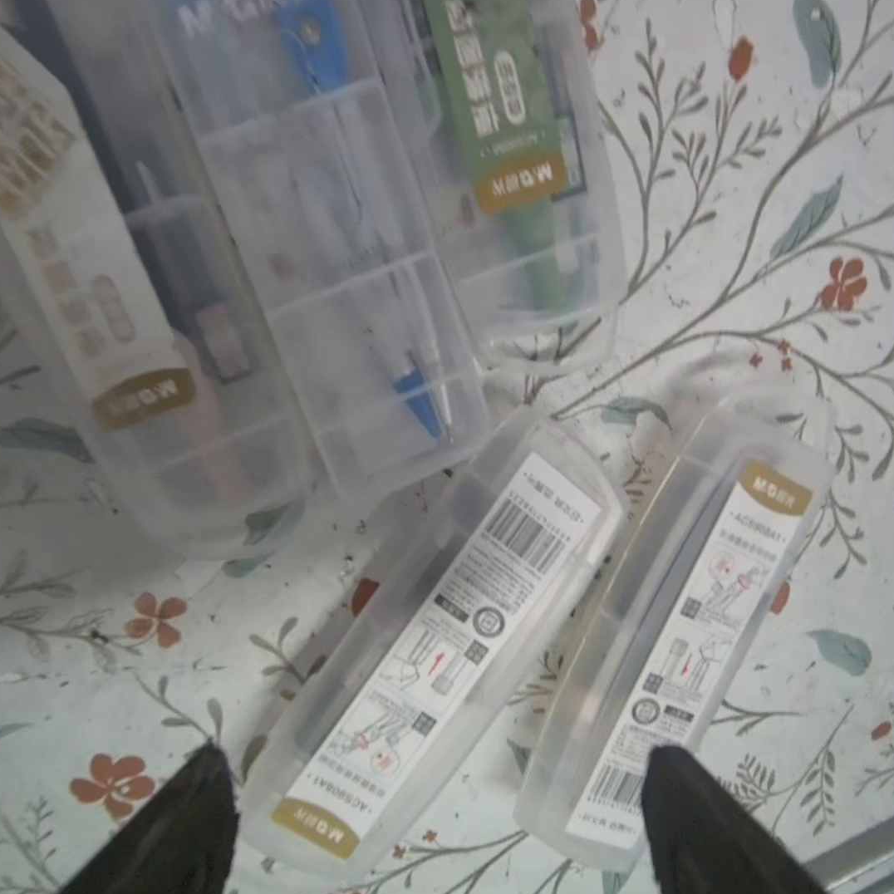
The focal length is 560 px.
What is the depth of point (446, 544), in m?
0.142
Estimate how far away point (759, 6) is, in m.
0.145
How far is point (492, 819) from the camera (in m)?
0.172
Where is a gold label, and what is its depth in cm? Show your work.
Pixel: (784, 495)
Endpoints: (744, 473), (806, 508)
Size in pixels = √((806 - 744)² + (508 - 473)²) = 71 px
Physical size ≈ 2.1 cm
Depth = focal length · physical size / size in pixels = 560 · 2.1 / 71 = 16.6 cm
